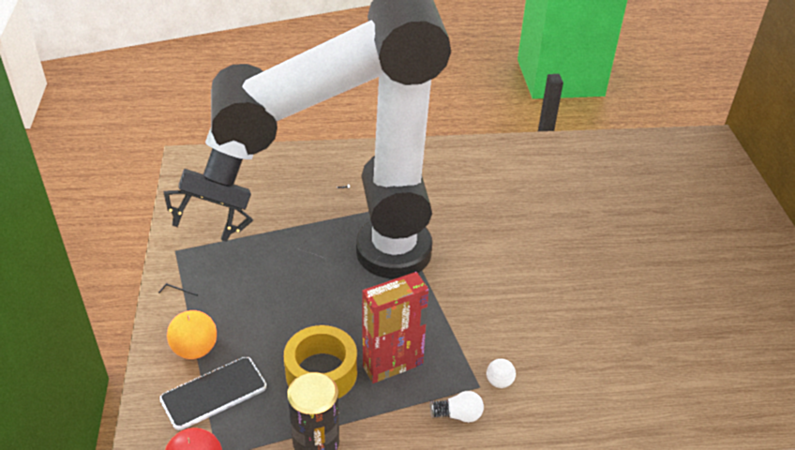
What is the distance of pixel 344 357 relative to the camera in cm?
127.5

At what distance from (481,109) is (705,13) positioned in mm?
1307

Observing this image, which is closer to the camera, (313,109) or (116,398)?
(116,398)

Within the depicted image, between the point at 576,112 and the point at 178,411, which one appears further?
the point at 576,112

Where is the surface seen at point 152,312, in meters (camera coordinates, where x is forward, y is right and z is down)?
(1.357, -0.397, 0.142)

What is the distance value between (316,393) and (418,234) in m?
0.435

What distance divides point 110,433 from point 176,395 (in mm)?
945

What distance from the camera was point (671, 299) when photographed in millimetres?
1409

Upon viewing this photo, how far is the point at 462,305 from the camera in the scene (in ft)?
4.552

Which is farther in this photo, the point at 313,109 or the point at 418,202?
the point at 313,109

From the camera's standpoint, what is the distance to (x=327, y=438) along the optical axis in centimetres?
113.0

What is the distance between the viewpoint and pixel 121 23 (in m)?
3.307

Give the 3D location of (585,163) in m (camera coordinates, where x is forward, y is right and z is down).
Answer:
(1.676, 0.376, -0.123)

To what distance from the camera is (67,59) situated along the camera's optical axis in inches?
129.69

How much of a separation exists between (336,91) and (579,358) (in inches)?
21.96

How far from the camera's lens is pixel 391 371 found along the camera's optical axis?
1.265 m

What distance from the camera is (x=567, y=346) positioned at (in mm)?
1329
